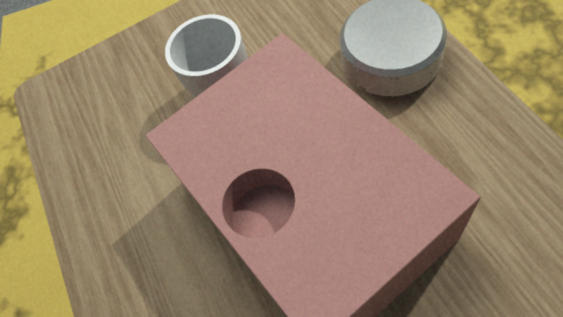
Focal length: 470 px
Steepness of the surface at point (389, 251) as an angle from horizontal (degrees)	0 degrees
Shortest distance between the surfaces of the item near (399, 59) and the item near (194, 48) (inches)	3.0 inches
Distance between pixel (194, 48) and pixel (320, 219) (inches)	8.3 inches
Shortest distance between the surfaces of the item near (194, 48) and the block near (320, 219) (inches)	0.7 inches
